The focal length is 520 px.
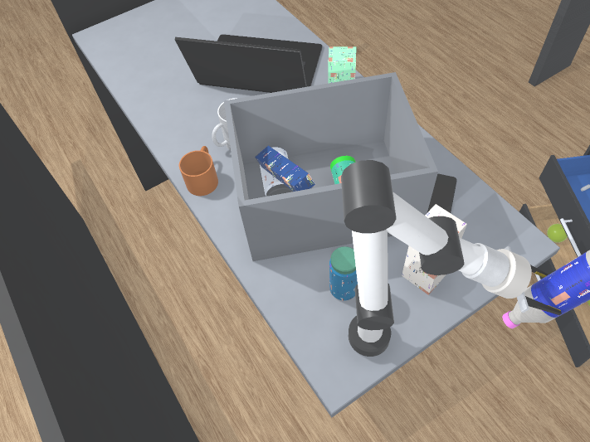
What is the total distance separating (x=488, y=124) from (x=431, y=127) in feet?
0.888

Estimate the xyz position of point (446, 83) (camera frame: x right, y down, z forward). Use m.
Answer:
(0.788, -0.715, 2.697)

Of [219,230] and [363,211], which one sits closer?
[363,211]

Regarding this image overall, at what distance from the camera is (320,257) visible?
1194mm

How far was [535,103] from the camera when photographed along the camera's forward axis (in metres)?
2.584

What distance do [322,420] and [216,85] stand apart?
117.5 cm

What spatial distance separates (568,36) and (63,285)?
248.0cm

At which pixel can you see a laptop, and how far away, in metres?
(251, 62), 1.370 metres

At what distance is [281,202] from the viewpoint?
1.029 m

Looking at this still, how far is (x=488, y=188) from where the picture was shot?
127.2 centimetres

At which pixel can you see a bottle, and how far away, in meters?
(569,286), 0.864 meters

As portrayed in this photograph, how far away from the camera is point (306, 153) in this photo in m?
1.359

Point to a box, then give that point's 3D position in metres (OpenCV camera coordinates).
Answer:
[341,64], at (0.124, -0.418, 1.383)

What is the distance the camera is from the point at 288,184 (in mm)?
1144

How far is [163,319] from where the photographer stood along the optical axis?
6.768ft

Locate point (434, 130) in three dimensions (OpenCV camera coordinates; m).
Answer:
(0.675, -0.439, 2.524)

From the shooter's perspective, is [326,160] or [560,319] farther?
[560,319]

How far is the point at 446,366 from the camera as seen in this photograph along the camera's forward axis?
6.226 feet

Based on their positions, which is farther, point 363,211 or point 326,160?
point 326,160

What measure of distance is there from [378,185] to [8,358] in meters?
1.907

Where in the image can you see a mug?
(197, 167)
